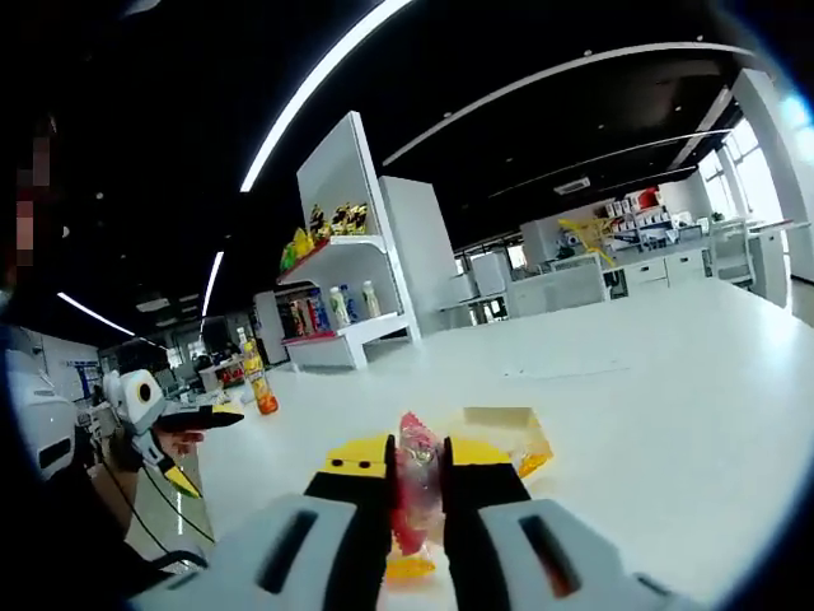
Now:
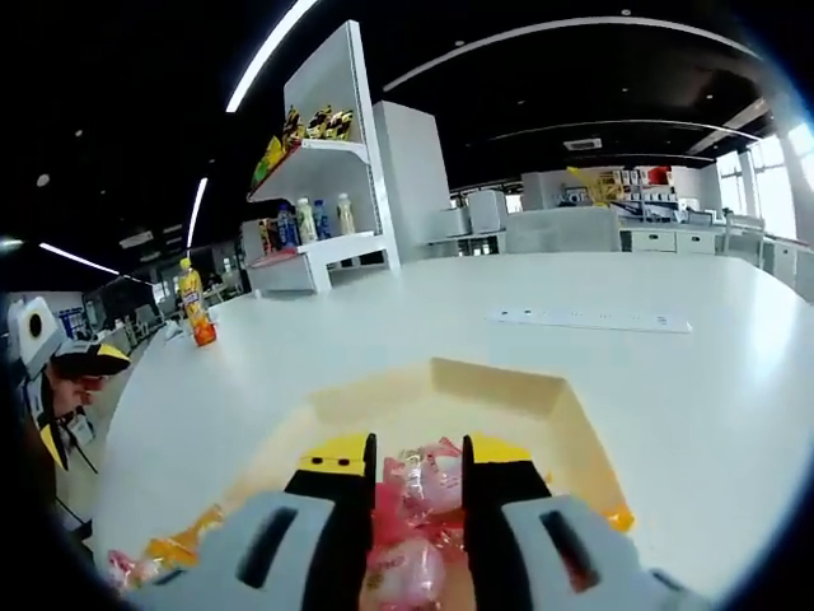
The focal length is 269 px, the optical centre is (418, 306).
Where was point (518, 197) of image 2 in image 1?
[520, 248]
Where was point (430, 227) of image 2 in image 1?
[441, 294]
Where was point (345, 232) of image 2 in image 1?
[372, 314]
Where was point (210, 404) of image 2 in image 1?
[309, 453]
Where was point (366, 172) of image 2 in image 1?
[385, 260]
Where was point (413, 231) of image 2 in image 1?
[426, 298]
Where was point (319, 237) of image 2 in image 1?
[350, 319]
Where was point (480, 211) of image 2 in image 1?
[485, 276]
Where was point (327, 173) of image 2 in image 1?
[351, 263]
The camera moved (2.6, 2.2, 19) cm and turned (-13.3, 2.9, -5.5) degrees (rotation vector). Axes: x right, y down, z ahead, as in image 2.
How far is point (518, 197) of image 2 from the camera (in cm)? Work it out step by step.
Same point in image 1: (520, 248)
Lens distortion: too large to triangulate
Depth ~ 555.1 cm
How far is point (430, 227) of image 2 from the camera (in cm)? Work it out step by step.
Same point in image 1: (441, 294)
Lens distortion: small
Corrected for the turn = (441, 294) rotated by (13.3, -2.9, 5.5) degrees = (432, 232)
Parallax in y = 232 - 227 = 5 px, too small to triangulate
Depth ~ 300.2 cm
